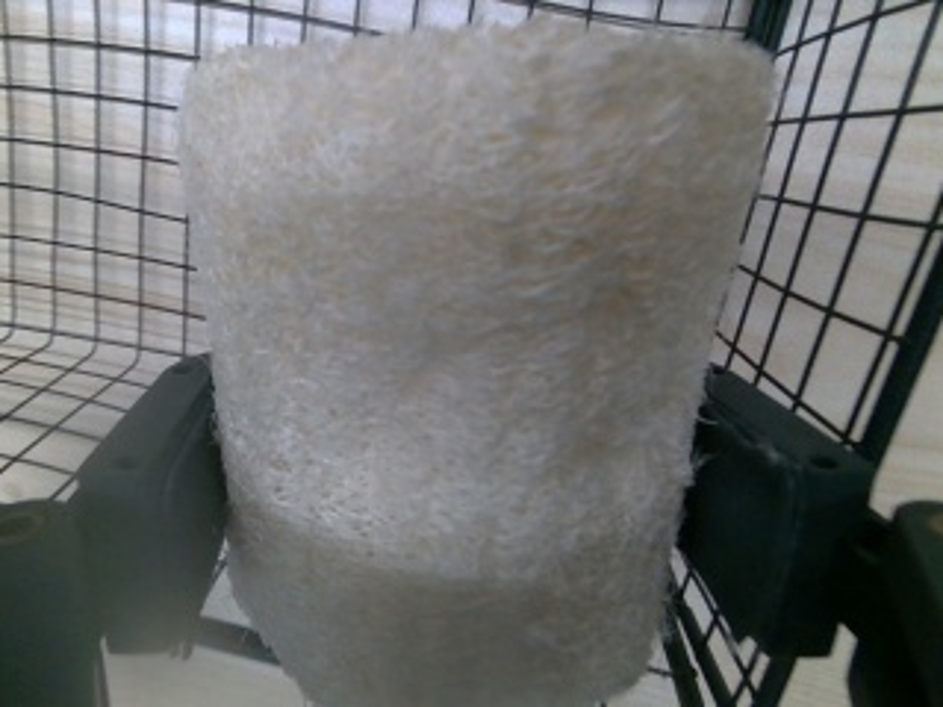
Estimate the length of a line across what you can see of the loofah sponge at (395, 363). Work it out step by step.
Physical size ≈ 5.2 cm
Opposite edges: (213, 363), (705, 363)
Size in pixels = 705 − 213 = 492 px
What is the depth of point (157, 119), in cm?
16.1
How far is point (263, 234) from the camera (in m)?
0.059
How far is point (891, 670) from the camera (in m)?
0.063
